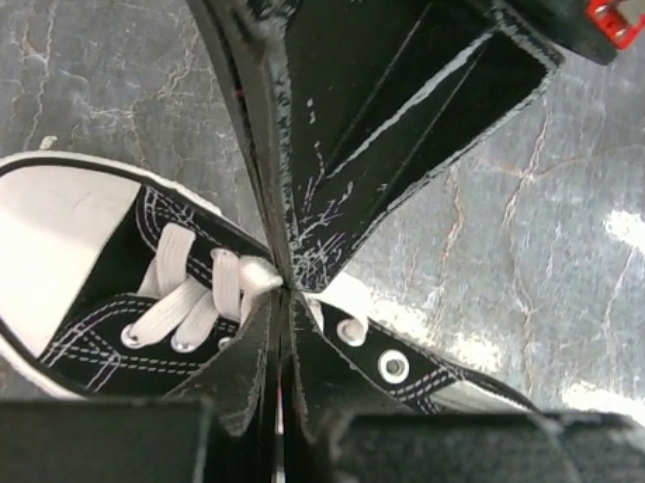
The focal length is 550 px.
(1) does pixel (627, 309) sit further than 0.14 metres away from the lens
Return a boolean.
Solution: true
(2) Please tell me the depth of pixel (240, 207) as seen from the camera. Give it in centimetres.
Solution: 24.5 centimetres
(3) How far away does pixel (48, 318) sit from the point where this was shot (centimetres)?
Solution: 17.9 centimetres
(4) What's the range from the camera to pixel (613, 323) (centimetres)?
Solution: 28.8 centimetres
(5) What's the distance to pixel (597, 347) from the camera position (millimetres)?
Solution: 283 millimetres
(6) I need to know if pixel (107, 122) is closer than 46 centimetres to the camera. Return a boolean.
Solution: true
